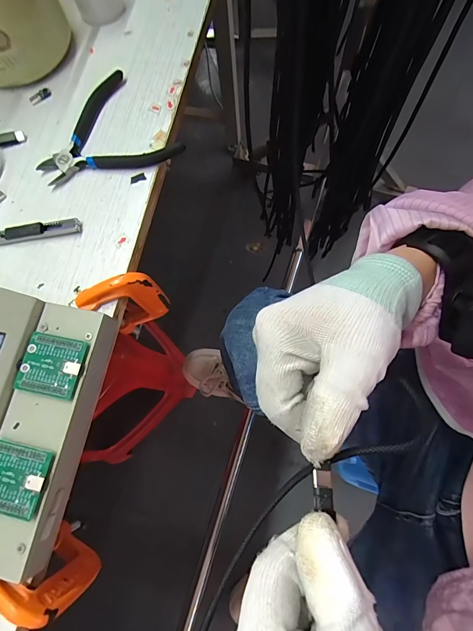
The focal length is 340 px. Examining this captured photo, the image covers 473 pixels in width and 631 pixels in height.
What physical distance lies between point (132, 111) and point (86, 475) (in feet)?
2.989

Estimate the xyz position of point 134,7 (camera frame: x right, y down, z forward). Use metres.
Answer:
(-0.106, -0.320, 0.354)

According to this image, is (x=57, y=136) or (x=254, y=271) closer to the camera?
(x=57, y=136)

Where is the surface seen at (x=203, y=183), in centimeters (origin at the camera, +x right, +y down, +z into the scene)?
(-10.4, -41.5, 107.5)

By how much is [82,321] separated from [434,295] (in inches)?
9.14

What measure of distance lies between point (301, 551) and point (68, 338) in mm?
189

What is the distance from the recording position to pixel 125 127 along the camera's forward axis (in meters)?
0.317

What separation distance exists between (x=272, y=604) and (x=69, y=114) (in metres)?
0.390

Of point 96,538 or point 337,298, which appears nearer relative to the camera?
point 337,298

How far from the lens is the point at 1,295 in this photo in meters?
0.228

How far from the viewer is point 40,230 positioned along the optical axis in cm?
28.2

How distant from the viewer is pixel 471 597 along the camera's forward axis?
0.247 meters

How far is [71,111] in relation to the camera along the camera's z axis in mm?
320

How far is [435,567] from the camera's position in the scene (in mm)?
344

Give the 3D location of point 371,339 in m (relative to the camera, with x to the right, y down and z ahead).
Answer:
(0.060, 0.011, 0.152)

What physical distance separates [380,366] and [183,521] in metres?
0.968

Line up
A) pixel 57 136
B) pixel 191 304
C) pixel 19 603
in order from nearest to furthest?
pixel 19 603 → pixel 57 136 → pixel 191 304

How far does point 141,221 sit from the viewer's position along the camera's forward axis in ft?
0.942

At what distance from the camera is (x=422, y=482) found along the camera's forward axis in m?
0.368

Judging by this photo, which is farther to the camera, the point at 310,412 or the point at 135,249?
the point at 135,249

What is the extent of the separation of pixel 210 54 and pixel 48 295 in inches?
42.32

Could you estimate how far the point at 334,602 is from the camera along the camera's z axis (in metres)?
0.119

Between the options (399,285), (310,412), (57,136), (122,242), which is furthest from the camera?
(57,136)
